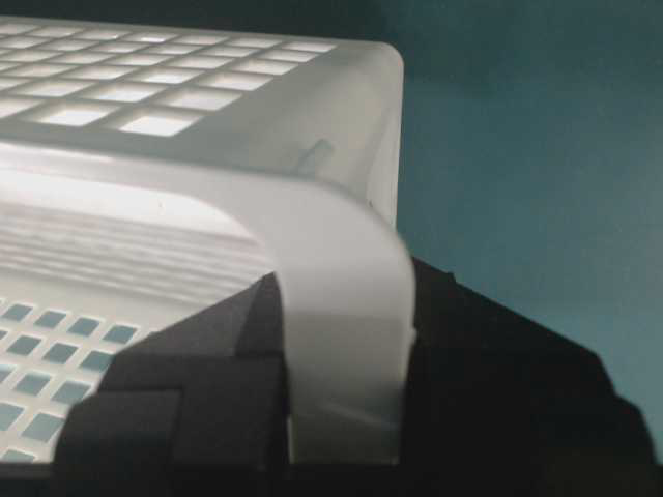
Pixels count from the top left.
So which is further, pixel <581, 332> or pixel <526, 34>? pixel <581, 332>
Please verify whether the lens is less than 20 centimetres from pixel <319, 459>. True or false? true
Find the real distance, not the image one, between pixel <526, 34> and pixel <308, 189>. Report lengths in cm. about 12.6 centimetres
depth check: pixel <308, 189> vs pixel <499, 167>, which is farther pixel <499, 167>
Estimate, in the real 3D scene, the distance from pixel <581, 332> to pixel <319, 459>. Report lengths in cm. about 15.3 centimetres
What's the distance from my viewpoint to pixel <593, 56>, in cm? about 18.4 centimetres
